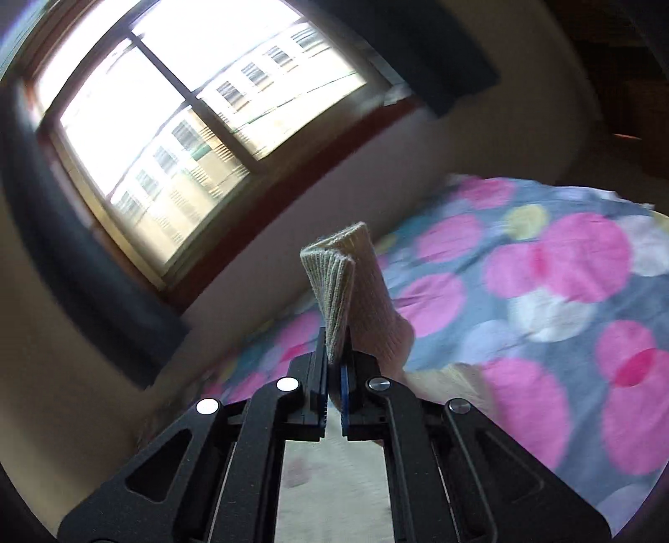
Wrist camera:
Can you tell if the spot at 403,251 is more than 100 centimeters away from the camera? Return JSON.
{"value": false}
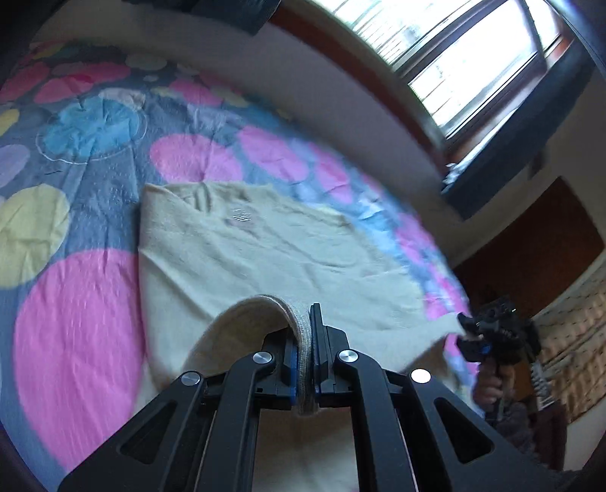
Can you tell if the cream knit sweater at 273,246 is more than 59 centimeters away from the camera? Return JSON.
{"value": false}
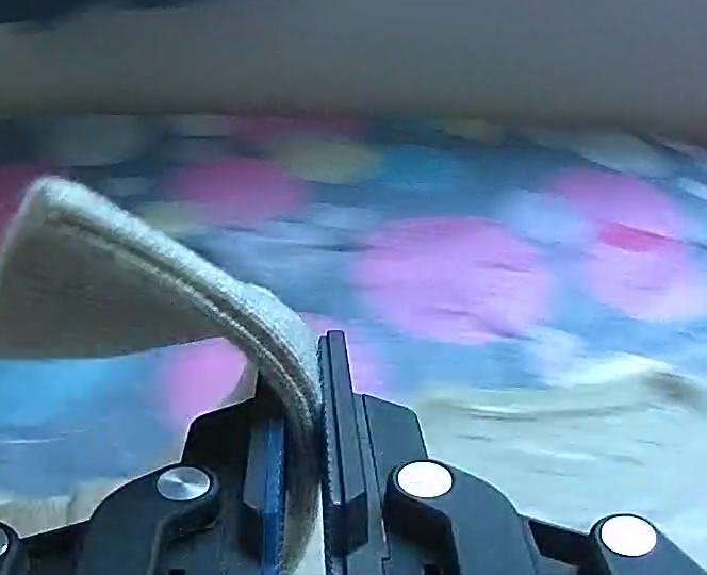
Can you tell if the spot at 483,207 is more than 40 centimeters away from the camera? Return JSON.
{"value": true}
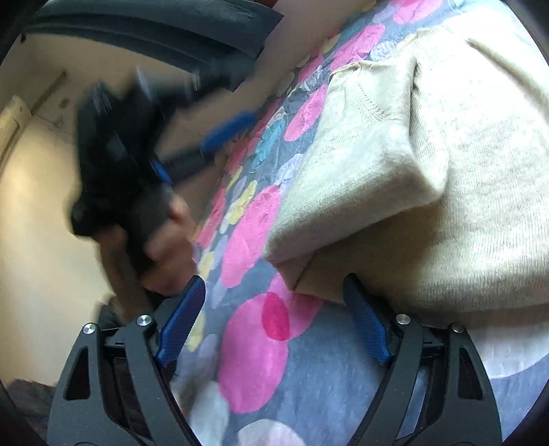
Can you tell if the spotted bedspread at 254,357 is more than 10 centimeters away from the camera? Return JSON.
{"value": true}
